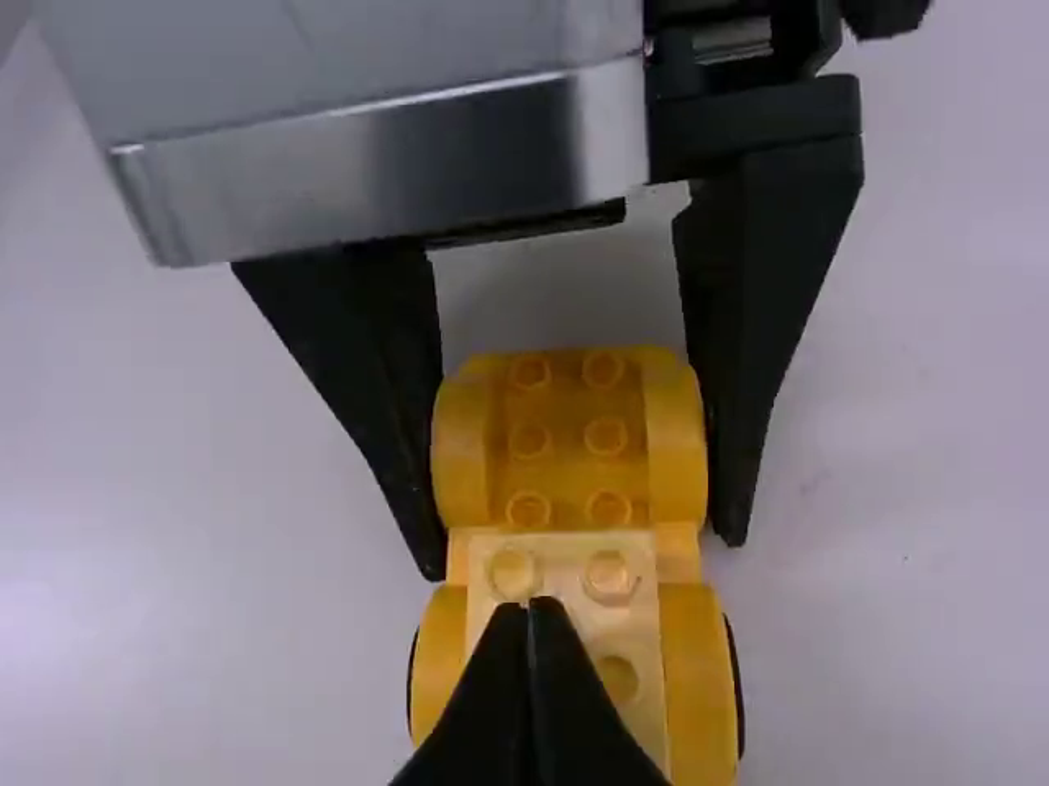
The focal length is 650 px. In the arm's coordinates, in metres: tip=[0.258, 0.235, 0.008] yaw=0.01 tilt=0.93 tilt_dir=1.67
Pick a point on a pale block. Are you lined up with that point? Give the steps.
Pale block: pixel (566, 573)
Going straight down, the gripper lands at: (560, 664)
Error right in the image ~ 0.005 m
Error up in the image ~ 0.011 m
Image right, in the arm's axes = (cos(yaw), sin(yaw)) = (cos(0.01), sin(0.01)) = (1.000, 0.010)
Image up, in the arm's axes = (-sin(yaw), cos(yaw)) = (-0.010, 1.000)
Move = error right * image right + error up * image up = 0.005 * (1.000, 0.010) + 0.011 * (-0.010, 1.000) = (0.005, 0.011) m
Goal = tip + move = (0.258, 0.235) + (0.005, 0.011) = (0.263, 0.246) m
Distance to move = sqrt(0.005**2 + 0.011**2) = 0.012 m
Lined up (within 0.02 m)? 0.012 < 0.02, so yes
